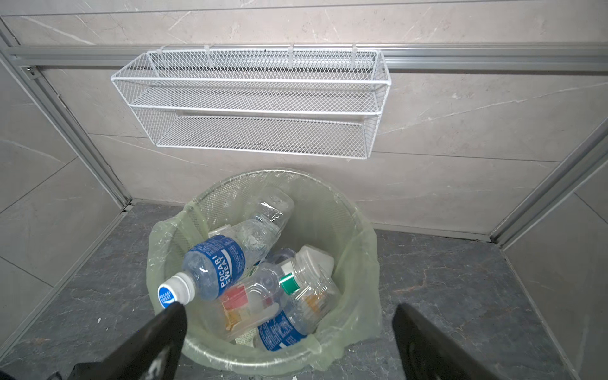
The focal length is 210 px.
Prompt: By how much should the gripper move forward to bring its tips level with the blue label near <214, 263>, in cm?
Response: 11.9 centimetres

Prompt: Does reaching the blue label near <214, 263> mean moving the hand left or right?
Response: Left

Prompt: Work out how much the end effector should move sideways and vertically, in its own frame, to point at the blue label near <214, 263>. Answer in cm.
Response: 8.3 centimetres to the left, 9.0 centimetres down

